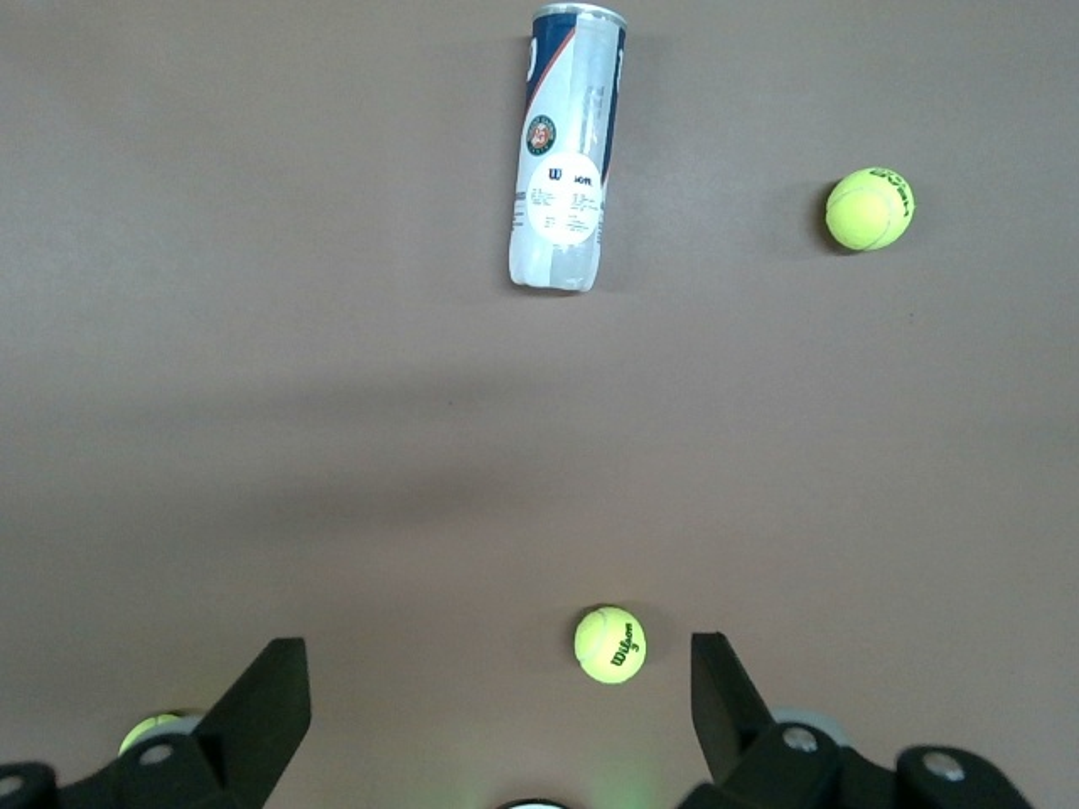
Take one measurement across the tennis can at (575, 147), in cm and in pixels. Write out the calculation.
Physical size ≈ 7.3 cm
Opposite edges: (519, 141), (611, 151)
Size in pixels = √((611 - 519)² + (151 - 141)²) = 93 px
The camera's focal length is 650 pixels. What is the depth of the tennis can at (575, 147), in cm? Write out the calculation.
Depth = focal length · physical size / size in pixels = 650 · 7.3 / 93 = 51.0 cm
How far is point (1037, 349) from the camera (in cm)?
59.5
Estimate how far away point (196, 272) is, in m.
0.581
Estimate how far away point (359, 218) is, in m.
0.573
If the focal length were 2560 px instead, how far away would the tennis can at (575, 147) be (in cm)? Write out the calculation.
Depth = focal length · physical size / size in pixels = 2560 · 7.3 / 93 = 200.9 cm
